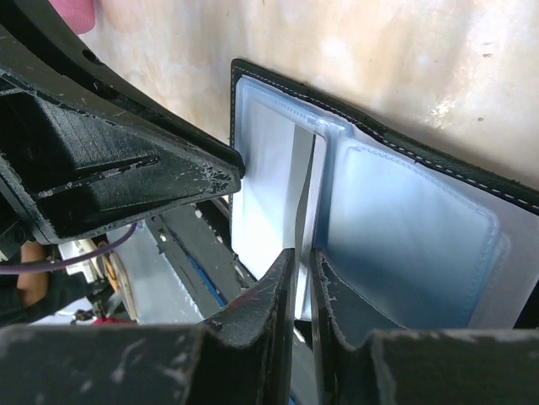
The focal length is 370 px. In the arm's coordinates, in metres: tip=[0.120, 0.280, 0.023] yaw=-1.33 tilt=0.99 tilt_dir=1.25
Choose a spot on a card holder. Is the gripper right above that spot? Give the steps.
Card holder: at (462, 251)
Where the gripper would land: (324, 246)
Offset right in the picture ~ 0.063 m
Offset up in the picture ~ 0.029 m
Picture right, in the arm's axes = (cos(yaw), sin(yaw)) = (cos(-1.33), sin(-1.33)) = (0.238, -0.971)
Picture up, in the arm's axes = (-sin(yaw), cos(yaw)) = (0.971, 0.238)
Move = offset right * picture right + offset up * picture up = 0.063 * (0.238, -0.971) + 0.029 * (0.971, 0.238) = (0.043, -0.054) m
Goal = tip + move = (0.120, 0.280) + (0.043, -0.054) = (0.163, 0.226) m
Distance to move = sqrt(0.043**2 + (-0.054)**2) = 0.069 m
Lined up (within 0.02 m)? 0.069 >= 0.02, so no
